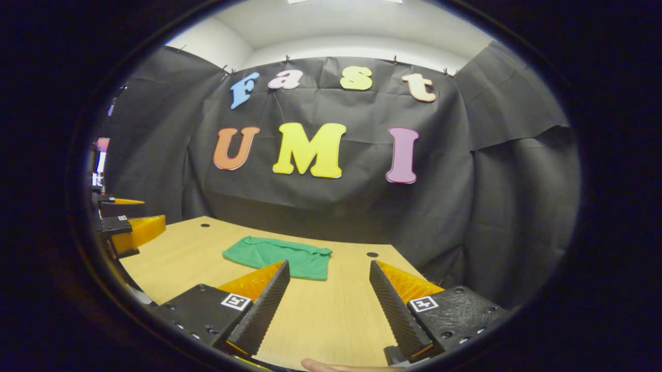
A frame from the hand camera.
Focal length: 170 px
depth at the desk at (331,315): 27.7 cm
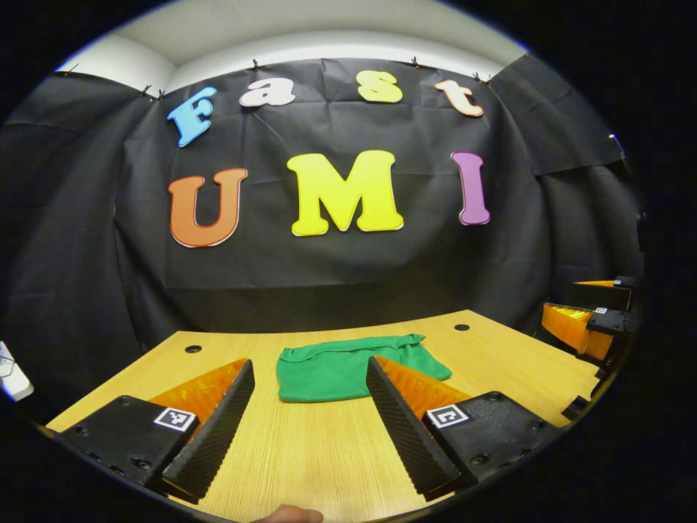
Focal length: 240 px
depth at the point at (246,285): 63.4 cm
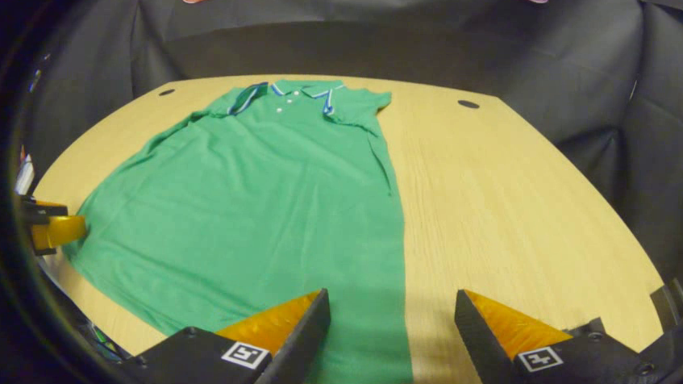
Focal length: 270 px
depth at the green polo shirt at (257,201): 25.1 cm
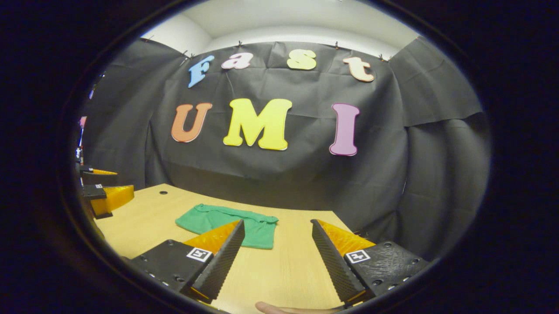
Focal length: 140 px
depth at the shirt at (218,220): 46.6 cm
